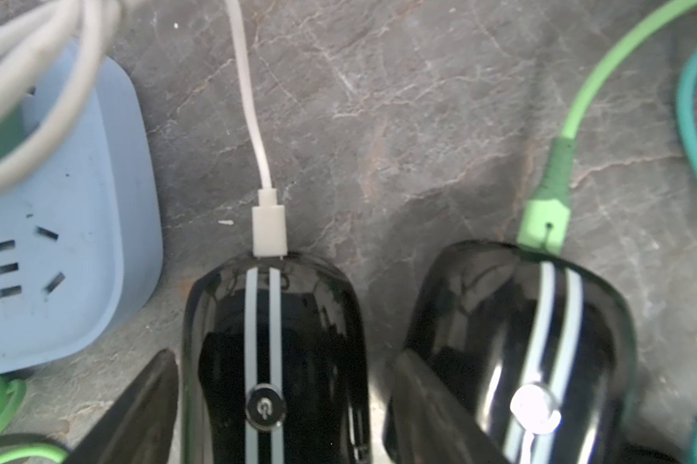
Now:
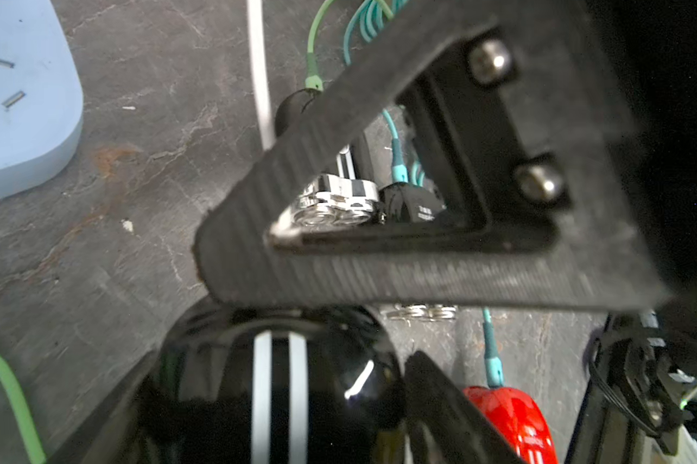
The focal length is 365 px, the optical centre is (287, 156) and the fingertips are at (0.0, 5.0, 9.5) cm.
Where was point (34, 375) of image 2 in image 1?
out of view
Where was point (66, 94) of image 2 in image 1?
[101, 274]
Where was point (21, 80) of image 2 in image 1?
[62, 258]
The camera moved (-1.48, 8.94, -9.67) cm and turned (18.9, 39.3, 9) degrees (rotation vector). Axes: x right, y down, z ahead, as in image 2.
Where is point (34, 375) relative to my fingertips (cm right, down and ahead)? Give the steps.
Match in image 1: out of view, so can't triangulate
Depth by eye ≈ 12.1 cm
Right of the camera ≈ -8.4 cm
Down from the camera ≈ 6.8 cm
Offset = (right, down, depth) - fingertips = (-8.4, 6.8, 12.1) - (0.0, 5.0, 9.5) = (-8.4, 1.8, 2.6) cm
Is that point where the fingertips would close? no
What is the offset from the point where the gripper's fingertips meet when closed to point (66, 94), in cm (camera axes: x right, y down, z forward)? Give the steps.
Match in image 1: (101, 274)
Lens distortion: small
Without the rotation = (101, 274) rotated by (-18.9, -39.3, -9) degrees = (-753, 926)
Disparity in y = 926 - 94 = 832 px
Pixels from centre = 926 - 156 = 770 px
Depth = (focal length · move down - pixels from centre · move ahead) / disparity = (365 · 8.94 - 770 · (-9.67)) / 832 = (3263.1 - (-7445.9)) / 832 = 10709 / 832 = 12.9 cm
Right of the camera = (x - centre x) · depth / focal length = (66 - 287) · 12.9 / 365 = -7.8 cm
Down from the camera = (y - centre y) · depth / focal length = (94 - 156) · 12.9 / 365 = -2.2 cm
Offset = (right, down, depth) - fingertips = (-7.8, -2.2, 12.9) - (0.0, 5.0, 9.5) = (-7.8, -7.2, 3.4) cm
Is that point where the fingertips would close? no
